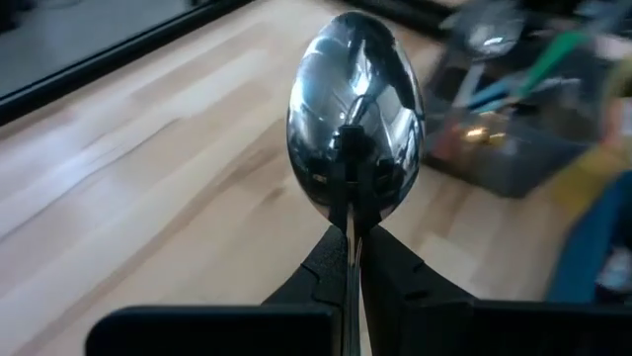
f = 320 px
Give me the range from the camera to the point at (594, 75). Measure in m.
0.280 m.
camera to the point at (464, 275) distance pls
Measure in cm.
25.2 cm.
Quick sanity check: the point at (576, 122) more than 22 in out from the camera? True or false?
False.
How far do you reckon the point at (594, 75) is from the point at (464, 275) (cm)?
21.4 cm.
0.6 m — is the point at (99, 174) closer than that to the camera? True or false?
True.
